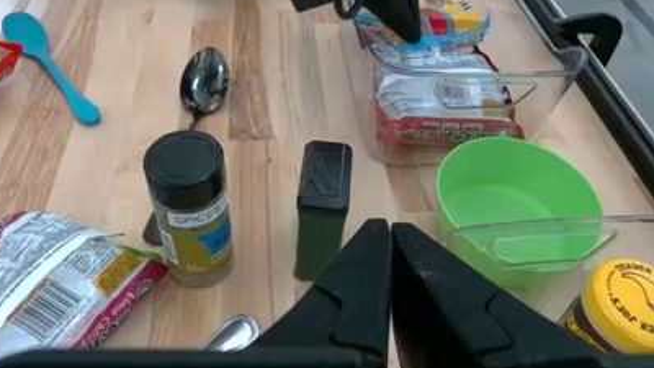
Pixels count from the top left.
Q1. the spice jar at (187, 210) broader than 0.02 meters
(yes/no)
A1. yes

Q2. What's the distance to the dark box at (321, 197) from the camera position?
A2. 0.32 meters

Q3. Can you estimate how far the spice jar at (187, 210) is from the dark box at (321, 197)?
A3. 0.08 meters

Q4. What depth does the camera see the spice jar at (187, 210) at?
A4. 0.30 meters

